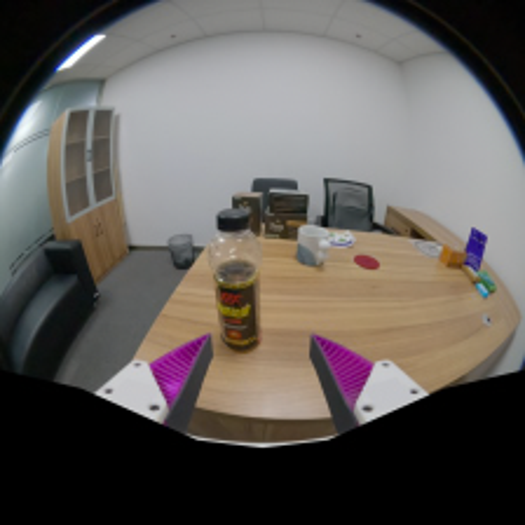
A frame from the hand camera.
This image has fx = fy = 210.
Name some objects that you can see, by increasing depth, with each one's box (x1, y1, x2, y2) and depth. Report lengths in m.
plastic bottle: [209, 209, 262, 352]; 0.237 m
white mug: [298, 225, 330, 267]; 0.541 m
red coaster: [354, 255, 380, 270]; 0.612 m
dark brown box: [267, 190, 309, 213]; 0.666 m
dark brown box: [232, 192, 262, 234]; 0.687 m
dark brown box: [265, 209, 307, 239]; 0.711 m
white plate: [328, 232, 356, 248]; 0.750 m
black office chair: [319, 178, 394, 234]; 1.365 m
black office chair: [251, 178, 298, 213]; 1.613 m
trash can: [169, 234, 195, 270]; 1.803 m

